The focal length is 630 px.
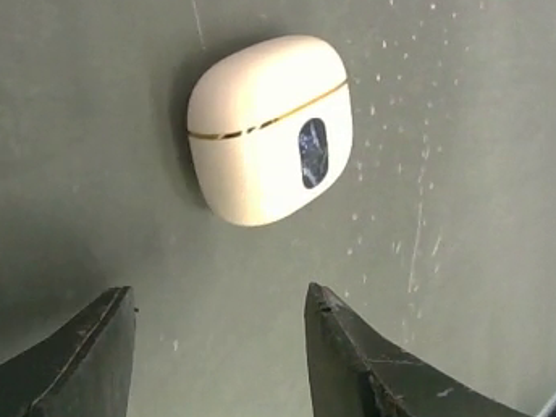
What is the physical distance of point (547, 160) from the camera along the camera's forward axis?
0.385 m

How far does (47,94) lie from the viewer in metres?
0.131

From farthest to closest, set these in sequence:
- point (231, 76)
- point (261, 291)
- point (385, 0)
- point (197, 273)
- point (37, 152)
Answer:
1. point (385, 0)
2. point (261, 291)
3. point (197, 273)
4. point (231, 76)
5. point (37, 152)

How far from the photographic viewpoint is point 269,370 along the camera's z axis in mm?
207

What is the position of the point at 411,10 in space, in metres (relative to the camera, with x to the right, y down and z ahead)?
(0.049, -0.073, 0.241)

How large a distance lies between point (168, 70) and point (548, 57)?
10.73 inches

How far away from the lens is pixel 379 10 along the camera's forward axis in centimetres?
22.5

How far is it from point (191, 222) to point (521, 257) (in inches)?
10.38

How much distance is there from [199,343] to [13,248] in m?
0.067

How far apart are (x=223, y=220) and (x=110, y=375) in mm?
72

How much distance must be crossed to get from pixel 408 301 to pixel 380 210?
0.051 m

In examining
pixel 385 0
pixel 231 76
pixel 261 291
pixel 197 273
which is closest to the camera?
pixel 231 76

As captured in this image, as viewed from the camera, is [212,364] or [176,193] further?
[212,364]

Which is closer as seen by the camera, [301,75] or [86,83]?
[86,83]

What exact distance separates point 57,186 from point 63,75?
0.024 m

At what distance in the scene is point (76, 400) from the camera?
0.088m

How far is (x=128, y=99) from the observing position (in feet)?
0.485

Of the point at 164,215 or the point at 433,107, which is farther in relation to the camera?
the point at 433,107

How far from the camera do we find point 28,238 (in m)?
0.132

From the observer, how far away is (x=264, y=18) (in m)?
0.180

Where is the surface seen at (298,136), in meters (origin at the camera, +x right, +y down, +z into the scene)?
(0.005, -0.018, 0.161)

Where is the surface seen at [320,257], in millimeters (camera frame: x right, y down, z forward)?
(14, 17, 220)

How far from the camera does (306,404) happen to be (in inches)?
8.92
